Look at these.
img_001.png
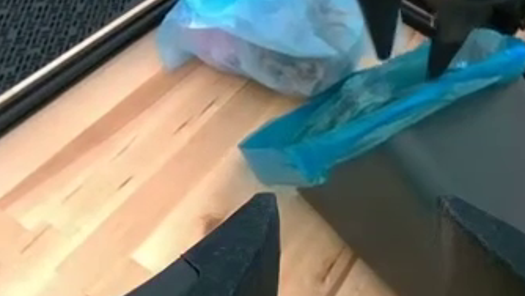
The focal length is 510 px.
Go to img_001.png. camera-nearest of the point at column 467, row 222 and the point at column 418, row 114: the point at column 467, row 222
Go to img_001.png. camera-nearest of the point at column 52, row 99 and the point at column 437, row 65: the point at column 437, row 65
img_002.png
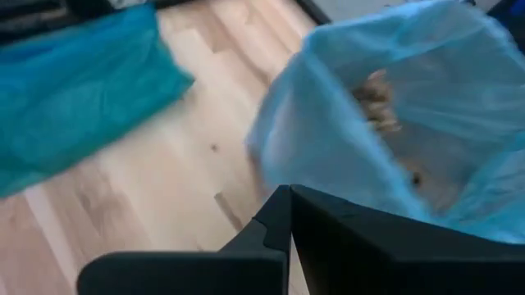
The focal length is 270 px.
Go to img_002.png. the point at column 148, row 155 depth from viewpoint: 35.1 cm
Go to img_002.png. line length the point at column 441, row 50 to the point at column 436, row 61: 1.2 cm
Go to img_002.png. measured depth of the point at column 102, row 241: 30.0 cm
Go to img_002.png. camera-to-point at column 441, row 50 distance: 27.1 cm
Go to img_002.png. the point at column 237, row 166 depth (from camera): 37.4 cm
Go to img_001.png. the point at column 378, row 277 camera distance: 50.3 cm
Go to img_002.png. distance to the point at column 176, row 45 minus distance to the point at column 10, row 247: 15.5 cm
